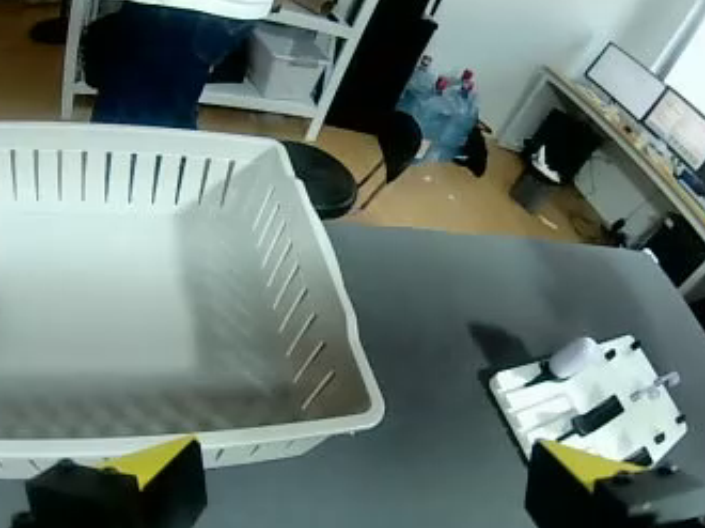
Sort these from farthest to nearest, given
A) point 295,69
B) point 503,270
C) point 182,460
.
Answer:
point 295,69 > point 503,270 > point 182,460

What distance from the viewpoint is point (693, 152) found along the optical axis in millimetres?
2115

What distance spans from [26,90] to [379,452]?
215.2cm

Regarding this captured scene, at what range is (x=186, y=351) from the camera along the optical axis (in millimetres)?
279

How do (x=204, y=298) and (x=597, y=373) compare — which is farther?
(x=597, y=373)

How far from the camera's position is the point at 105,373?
0.243 metres

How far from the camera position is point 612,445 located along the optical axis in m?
0.358

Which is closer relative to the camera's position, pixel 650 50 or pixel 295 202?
pixel 295 202

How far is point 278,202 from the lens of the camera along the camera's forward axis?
33.0 centimetres

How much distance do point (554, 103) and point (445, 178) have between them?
1.365 metres

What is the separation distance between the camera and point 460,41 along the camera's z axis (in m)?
2.428

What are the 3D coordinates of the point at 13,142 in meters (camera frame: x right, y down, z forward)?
(-0.257, -0.095, 0.262)

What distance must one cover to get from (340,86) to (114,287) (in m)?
2.040

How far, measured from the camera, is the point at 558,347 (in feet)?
1.466

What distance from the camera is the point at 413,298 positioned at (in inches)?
16.03

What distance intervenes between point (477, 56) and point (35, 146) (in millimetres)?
2773

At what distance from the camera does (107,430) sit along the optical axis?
0.220m

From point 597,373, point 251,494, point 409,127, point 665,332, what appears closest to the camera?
point 251,494

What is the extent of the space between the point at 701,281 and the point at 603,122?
42.37 inches

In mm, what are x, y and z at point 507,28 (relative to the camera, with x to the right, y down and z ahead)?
(957, -1483, 2428)

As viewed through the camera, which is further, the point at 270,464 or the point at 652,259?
the point at 652,259

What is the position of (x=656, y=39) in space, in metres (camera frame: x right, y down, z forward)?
(2.267, -1.719, 2.500)

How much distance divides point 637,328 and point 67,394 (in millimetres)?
683
